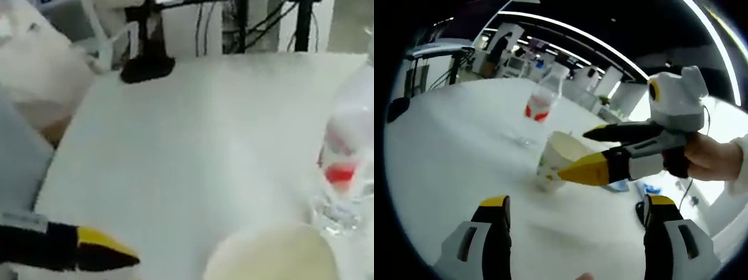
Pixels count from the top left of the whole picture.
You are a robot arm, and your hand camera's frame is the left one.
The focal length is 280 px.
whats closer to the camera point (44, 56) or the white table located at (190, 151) The white table located at (190, 151) is closer.
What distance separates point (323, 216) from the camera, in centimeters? The depth is 19.8 cm.
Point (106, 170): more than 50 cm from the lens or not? Nope.
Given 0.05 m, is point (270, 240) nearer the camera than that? Nope.
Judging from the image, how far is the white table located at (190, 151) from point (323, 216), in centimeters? I'd say 16.5 cm.
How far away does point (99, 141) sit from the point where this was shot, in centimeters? It's roughly 36.1 cm from the lens.
